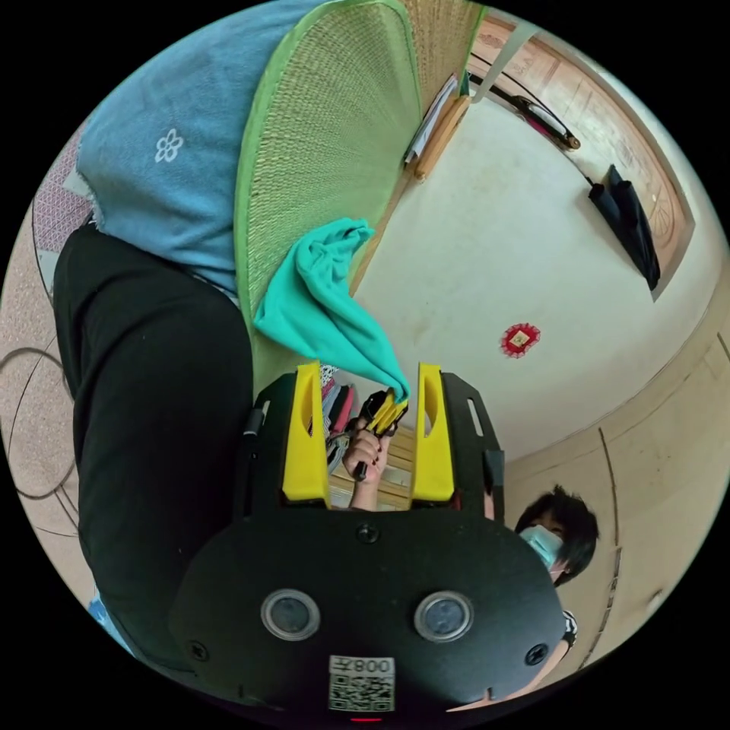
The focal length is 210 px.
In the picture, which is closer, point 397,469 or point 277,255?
point 277,255

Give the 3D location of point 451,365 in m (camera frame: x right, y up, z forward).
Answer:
(0.619, 0.049, 1.545)

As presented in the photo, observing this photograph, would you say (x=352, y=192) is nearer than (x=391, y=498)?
Yes

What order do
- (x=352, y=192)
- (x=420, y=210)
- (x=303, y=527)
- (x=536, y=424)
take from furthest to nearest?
(x=536, y=424)
(x=420, y=210)
(x=352, y=192)
(x=303, y=527)

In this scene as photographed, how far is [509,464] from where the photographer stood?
90.77 inches

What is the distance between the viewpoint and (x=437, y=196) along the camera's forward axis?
2.663 ft

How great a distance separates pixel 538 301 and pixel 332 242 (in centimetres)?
132.7

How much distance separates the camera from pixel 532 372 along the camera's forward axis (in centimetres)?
138.1

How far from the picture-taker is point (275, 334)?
0.22 meters

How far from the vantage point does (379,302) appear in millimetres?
1323

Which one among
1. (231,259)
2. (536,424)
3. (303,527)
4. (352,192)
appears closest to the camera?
(303,527)

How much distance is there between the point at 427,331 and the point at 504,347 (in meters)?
0.57

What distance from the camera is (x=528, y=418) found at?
173.1 cm

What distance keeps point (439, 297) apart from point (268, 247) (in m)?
1.20

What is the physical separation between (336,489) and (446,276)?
1.80 m

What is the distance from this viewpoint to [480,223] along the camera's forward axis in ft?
2.77

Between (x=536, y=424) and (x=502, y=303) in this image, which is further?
(x=536, y=424)

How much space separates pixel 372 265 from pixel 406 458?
5.800 feet

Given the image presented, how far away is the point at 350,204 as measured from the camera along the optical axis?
342mm

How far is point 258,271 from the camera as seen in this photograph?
0.18 m

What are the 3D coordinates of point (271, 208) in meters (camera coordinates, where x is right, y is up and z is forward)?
(-0.085, 0.140, 0.141)

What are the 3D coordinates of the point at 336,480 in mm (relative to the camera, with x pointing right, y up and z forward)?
(-284, -937, 1708)

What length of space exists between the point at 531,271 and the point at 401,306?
32.51 inches
